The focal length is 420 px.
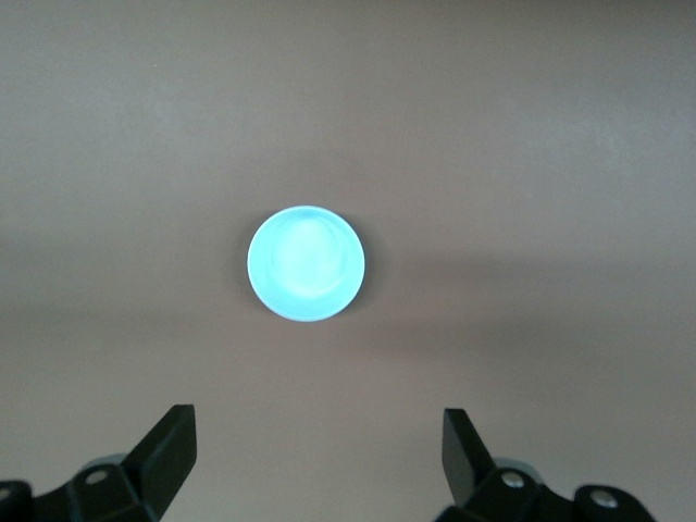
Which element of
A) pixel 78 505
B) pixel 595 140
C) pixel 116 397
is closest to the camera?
pixel 78 505

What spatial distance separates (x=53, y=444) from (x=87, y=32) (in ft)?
1.557

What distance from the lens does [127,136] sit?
1.464ft

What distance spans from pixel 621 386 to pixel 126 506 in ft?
1.890

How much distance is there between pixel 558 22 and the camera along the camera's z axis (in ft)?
1.424

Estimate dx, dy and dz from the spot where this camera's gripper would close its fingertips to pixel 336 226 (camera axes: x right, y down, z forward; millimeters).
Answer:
(-5, -99, 294)

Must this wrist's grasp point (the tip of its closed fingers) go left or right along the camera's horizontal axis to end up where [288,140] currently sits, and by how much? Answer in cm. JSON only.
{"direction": "left", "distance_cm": 5.6}

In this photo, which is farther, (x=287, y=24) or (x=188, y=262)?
(x=188, y=262)

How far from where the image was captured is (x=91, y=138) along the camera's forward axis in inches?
17.55

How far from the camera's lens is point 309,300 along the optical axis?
1.551 ft

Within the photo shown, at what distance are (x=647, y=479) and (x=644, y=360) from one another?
164 millimetres

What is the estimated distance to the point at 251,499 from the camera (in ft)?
1.735

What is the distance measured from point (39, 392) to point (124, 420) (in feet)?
0.341

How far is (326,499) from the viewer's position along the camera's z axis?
1.744 feet

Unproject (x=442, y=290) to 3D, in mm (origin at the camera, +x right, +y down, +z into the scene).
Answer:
(105, 32, 485)

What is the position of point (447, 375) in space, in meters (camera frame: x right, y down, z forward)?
(0.116, 0.136, 0.504)

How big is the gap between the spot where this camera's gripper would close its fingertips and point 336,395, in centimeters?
35.7

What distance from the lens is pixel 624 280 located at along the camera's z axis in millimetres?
487

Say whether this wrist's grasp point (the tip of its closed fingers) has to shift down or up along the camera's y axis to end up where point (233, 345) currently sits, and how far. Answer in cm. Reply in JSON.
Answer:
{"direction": "down", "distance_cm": 3.7}

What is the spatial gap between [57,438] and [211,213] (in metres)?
0.340

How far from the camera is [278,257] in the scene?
18.44 inches

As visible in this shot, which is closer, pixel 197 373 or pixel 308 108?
pixel 308 108

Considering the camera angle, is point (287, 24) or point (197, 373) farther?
point (197, 373)

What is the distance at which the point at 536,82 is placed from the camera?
44.5cm

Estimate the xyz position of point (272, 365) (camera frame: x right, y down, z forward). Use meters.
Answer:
(-0.093, 0.122, 0.498)

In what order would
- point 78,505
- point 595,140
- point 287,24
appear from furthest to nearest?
point 595,140
point 287,24
point 78,505

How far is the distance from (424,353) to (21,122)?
509mm
